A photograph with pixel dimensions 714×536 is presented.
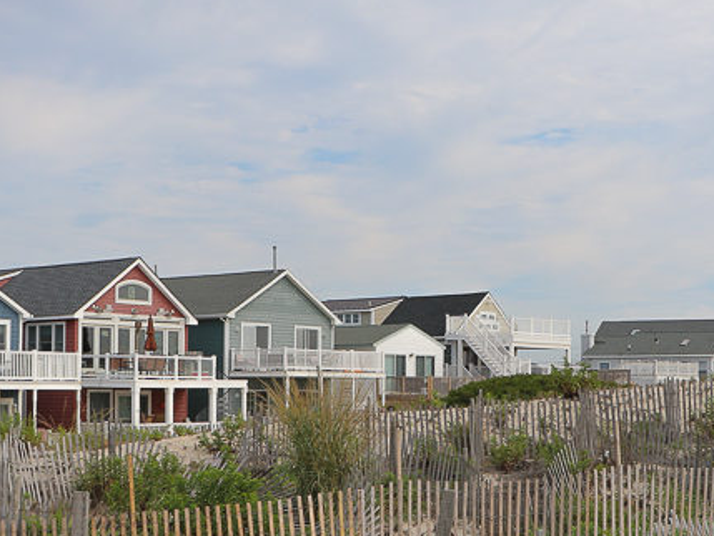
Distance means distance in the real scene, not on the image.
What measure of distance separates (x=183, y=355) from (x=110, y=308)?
9.35ft

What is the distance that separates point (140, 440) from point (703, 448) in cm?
895

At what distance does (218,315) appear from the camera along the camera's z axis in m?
38.8

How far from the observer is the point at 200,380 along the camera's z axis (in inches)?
1366

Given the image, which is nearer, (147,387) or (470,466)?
(470,466)

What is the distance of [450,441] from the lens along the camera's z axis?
15173 mm

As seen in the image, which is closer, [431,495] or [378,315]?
[431,495]

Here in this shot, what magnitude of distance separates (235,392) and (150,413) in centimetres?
377

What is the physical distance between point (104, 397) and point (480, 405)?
71.3 feet

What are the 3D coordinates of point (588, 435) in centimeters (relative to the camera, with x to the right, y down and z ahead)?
(351, 254, 1522)

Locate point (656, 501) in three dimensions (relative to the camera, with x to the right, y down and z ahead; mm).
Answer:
(3346, 2617, 11100)

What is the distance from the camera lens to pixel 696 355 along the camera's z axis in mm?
66107

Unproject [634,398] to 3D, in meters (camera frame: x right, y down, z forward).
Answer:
(4.41, 2.08, 15.91)

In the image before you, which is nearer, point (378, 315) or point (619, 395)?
point (619, 395)

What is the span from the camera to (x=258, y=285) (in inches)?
1584

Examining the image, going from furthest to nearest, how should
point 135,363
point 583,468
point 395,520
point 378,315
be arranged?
point 378,315 > point 135,363 > point 583,468 > point 395,520

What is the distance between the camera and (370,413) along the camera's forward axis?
14.2m

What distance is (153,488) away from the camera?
1278 centimetres

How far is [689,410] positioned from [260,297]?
2559 cm

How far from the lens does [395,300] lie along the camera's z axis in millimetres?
60374

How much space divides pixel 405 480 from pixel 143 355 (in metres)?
21.4

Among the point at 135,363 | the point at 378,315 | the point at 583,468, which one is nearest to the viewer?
the point at 583,468

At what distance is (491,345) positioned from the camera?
49744 millimetres
